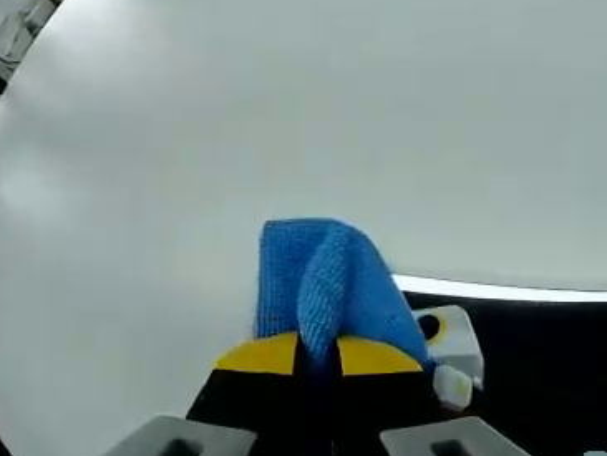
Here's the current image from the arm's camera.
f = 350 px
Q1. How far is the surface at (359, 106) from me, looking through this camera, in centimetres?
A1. 17.1 cm

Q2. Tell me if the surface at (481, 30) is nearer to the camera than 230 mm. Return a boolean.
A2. True

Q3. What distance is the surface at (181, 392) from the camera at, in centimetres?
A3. 15.6 cm

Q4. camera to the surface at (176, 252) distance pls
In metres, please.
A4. 0.180 m

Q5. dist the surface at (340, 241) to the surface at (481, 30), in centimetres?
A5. 15.5 cm

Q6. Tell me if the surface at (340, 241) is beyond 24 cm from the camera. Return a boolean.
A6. False

